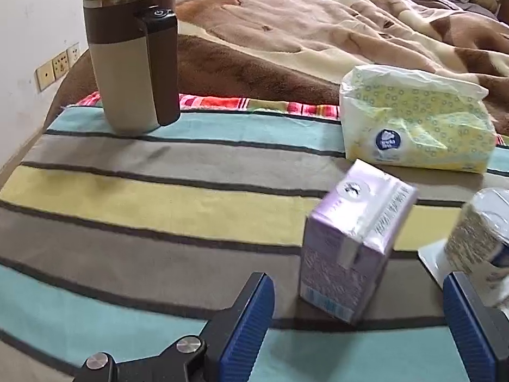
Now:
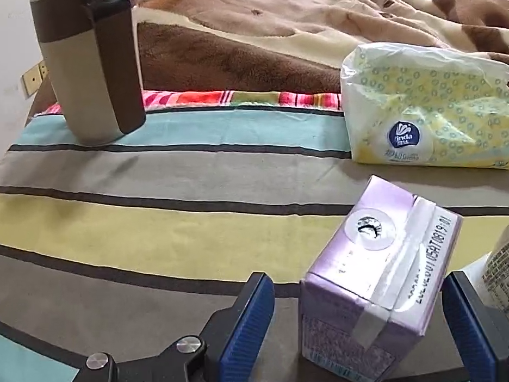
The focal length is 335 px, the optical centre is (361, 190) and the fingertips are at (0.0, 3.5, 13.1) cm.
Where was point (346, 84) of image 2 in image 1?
[343, 97]
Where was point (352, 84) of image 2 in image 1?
[348, 98]
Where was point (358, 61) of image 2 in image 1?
[355, 79]
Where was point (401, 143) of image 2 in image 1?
[385, 146]
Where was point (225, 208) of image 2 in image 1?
[242, 189]
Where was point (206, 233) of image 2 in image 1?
[227, 206]
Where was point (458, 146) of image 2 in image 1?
[432, 151]
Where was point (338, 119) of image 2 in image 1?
[336, 126]
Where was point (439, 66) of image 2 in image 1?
[419, 86]
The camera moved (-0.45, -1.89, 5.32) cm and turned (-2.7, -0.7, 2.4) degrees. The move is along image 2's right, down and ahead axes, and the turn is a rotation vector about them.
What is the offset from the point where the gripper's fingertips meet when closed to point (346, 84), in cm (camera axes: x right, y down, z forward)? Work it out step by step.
In image 1: (343, 97)
Lens distortion: small
Without the rotation = (343, 97) rotated by (2.7, 0.7, -2.4) degrees = (343, 81)
Parallax in x = 343 - 346 = -3 px, too small to triangulate
Estimated depth ≈ 21.7 cm
Right of the camera ≈ -1.0 cm
Down from the camera ≈ -7.1 cm
From the fingertips = (right, down, depth) - fingertips = (-1.0, -7.1, 21.7) - (0.0, 3.5, 13.1) = (-1.0, -10.6, 8.6) cm
Would the fingertips close on that exact spot? no
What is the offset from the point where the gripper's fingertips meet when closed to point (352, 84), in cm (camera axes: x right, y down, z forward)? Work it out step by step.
In image 1: (348, 98)
Lens distortion: small
Without the rotation = (348, 98) rotated by (2.7, 0.7, -2.4) degrees = (348, 81)
Parallax in x = 348 - 352 = -4 px, too small to triangulate
Estimated depth ≈ 21.6 cm
Right of the camera ≈ -0.6 cm
Down from the camera ≈ -7.1 cm
From the fingertips = (right, down, depth) - fingertips = (-0.6, -7.1, 21.6) - (0.0, 3.5, 13.1) = (-0.6, -10.6, 8.5) cm
Would the fingertips close on that exact spot? no
